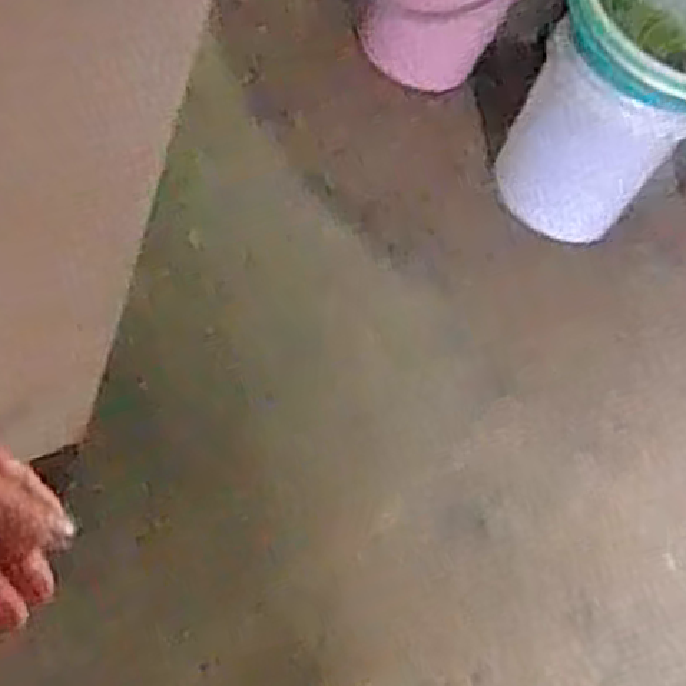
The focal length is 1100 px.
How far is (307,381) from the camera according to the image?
1694mm

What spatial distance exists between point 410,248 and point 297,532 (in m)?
0.57

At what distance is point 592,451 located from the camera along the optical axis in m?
1.77

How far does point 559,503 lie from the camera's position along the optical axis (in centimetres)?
166.8

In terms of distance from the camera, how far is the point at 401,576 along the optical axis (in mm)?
1542

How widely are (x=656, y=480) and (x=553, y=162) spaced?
559mm

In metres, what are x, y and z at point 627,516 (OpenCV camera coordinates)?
(0.444, 0.269, 1.708)

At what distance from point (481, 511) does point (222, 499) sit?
0.37m

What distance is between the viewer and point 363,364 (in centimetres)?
173.2

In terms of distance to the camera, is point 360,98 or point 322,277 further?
point 360,98

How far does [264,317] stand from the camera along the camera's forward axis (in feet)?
5.62

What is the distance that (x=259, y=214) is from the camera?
179.5 cm

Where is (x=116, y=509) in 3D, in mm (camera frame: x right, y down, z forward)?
(-307, 226, 1532)

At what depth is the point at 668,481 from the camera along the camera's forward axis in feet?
5.89

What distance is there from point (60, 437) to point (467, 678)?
644 millimetres

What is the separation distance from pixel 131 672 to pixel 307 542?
0.945ft

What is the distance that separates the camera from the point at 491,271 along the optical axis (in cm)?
194.4

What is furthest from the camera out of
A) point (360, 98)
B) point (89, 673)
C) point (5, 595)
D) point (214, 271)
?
point (360, 98)

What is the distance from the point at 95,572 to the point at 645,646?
777mm

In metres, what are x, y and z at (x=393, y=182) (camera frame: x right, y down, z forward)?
(0.097, -0.307, 2.098)

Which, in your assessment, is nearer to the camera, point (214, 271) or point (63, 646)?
point (63, 646)

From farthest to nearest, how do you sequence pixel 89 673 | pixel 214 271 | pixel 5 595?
1. pixel 214 271
2. pixel 89 673
3. pixel 5 595

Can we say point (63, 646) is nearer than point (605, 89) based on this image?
Yes
